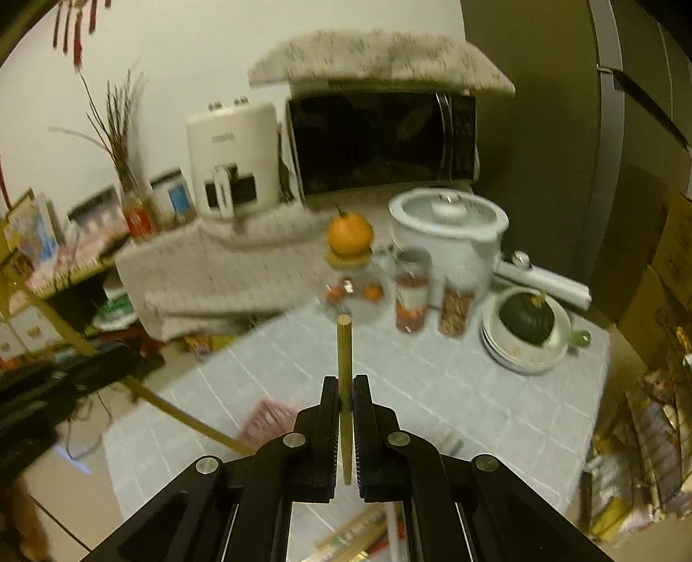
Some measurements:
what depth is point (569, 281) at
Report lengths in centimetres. 41.1cm
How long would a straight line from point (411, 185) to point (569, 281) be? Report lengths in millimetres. 417mm
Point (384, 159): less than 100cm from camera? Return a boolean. true
